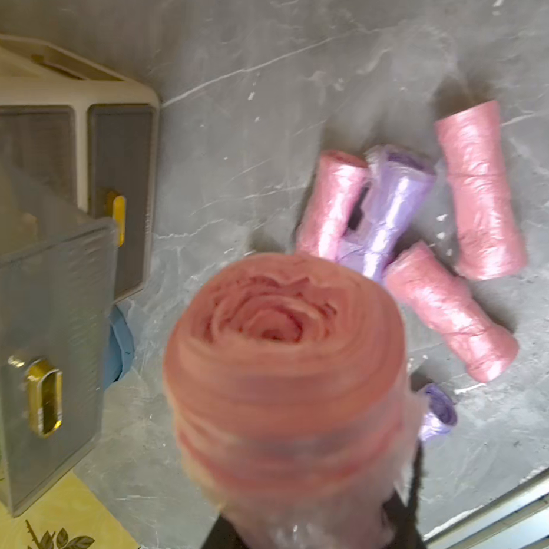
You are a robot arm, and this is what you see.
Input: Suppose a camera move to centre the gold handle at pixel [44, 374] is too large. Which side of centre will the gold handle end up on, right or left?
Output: right
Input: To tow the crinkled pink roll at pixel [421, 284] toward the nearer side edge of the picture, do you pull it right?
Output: yes
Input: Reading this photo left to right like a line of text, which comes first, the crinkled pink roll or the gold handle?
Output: the gold handle
